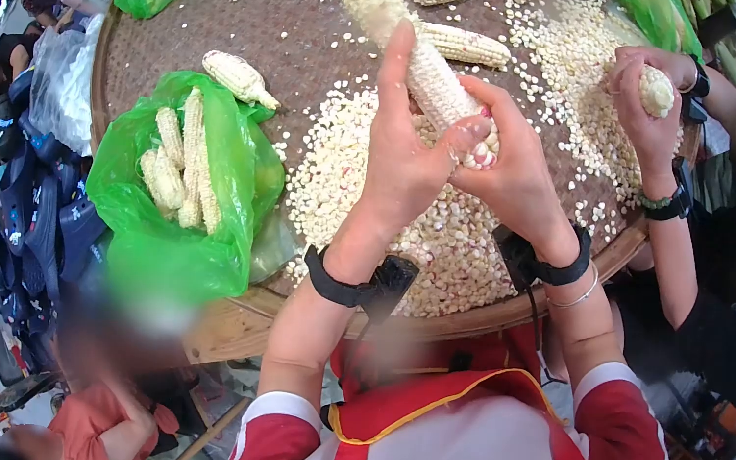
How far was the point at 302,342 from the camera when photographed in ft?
0.875

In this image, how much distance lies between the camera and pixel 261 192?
1.180 feet

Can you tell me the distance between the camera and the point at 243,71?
1.143ft

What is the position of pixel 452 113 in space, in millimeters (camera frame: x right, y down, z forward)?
(58, -78, 187)

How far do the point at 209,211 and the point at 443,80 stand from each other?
308 mm

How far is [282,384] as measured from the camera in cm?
26.1

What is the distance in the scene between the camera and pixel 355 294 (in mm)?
253

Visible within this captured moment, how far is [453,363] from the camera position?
0.340 m

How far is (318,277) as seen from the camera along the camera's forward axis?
253 millimetres

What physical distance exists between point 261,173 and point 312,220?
0.090 m

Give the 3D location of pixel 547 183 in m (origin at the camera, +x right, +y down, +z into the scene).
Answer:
(0.132, -0.034, 0.190)

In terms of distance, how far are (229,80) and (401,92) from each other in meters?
0.308

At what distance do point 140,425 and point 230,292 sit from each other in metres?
0.692

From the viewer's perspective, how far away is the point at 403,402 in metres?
0.251

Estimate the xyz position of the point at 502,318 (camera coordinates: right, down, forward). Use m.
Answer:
(0.162, 0.105, 0.323)

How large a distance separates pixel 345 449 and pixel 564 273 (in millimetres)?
232

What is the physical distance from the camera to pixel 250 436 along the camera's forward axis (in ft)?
0.633

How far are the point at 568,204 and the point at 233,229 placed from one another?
415 mm
